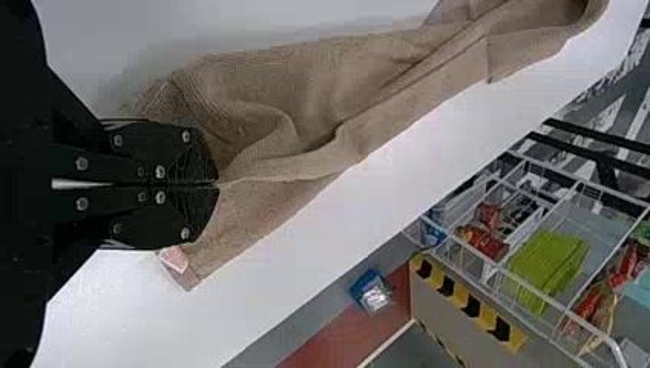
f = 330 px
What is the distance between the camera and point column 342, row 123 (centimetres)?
30.9cm, roughly.

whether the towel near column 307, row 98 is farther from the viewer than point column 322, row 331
no

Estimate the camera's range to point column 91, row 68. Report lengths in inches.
7.6in from the camera.

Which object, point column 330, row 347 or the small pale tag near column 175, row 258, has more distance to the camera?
It's point column 330, row 347.

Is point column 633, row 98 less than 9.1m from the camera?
yes

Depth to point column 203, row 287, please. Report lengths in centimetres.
31.3cm, roughly.

